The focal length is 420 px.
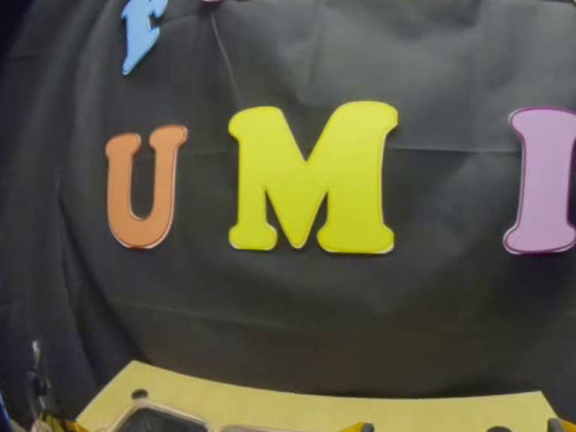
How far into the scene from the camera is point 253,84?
863 mm

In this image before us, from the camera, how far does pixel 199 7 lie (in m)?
0.89

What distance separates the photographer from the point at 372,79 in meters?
0.78

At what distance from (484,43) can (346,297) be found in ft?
2.10

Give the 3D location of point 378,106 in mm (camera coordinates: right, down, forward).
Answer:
(159, -241, 779)

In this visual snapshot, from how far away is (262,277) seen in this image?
876 mm

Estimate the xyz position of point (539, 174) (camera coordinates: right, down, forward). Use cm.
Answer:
(46.3, -10.5, 69.5)

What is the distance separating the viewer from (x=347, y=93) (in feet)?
2.63

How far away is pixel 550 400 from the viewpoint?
2.381 feet

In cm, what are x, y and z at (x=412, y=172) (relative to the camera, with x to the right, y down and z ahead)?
(22.9, -9.6, 77.2)

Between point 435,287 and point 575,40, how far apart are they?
0.65m

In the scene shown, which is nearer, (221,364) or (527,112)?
(527,112)

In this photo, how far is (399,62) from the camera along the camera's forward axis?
76.6 centimetres

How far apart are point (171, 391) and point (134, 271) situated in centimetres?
33.1

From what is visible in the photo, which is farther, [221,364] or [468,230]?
[221,364]

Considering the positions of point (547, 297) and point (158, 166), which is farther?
point (158, 166)

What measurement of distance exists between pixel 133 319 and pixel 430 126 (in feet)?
2.87

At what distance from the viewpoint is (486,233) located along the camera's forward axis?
2.401 ft

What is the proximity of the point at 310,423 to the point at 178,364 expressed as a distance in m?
0.41

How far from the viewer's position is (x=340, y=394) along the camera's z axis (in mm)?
866

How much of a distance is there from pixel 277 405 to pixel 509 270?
59.6cm
